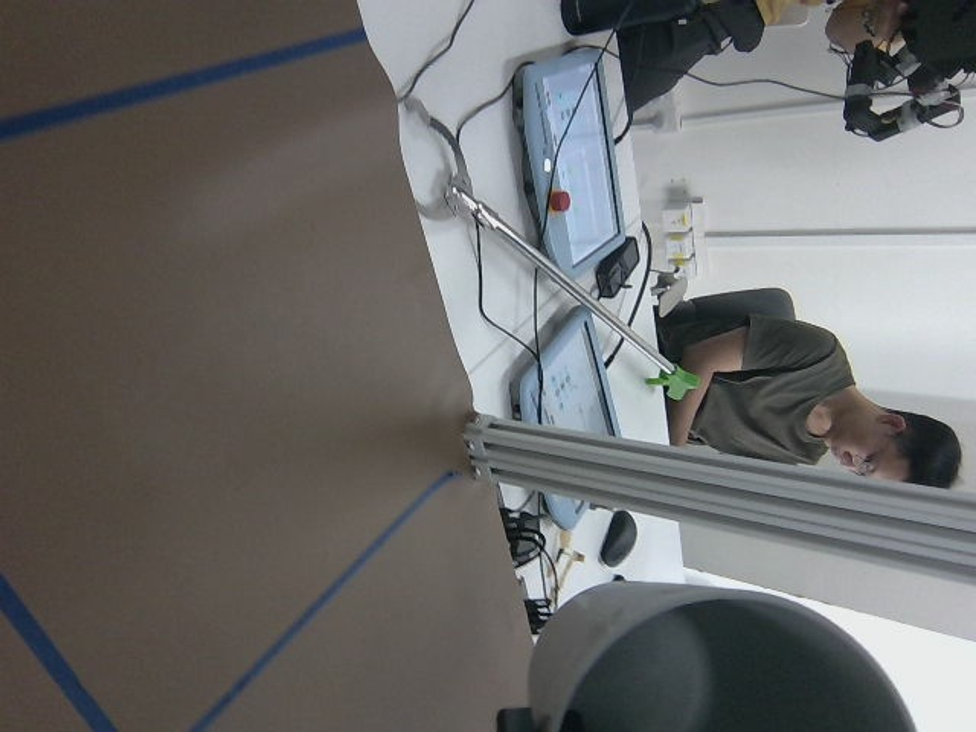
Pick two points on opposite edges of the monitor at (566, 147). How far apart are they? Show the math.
True span ≈ 29.0 cm
Edge pixels: (553, 59), (585, 272)
Span in pixels = √((585 - 553)² + (272 - 59)²) = 215 px
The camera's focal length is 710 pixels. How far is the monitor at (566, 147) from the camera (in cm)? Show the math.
Depth = focal length × true span / span in pixels = 710 × 29.0 / 215 = 95.8 cm
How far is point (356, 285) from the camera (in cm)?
56.3
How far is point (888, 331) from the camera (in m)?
2.37
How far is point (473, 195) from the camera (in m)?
0.83
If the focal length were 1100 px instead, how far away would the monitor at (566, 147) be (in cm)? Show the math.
Depth = focal length × true span / span in pixels = 1100 × 29.0 / 215 = 148.4 cm
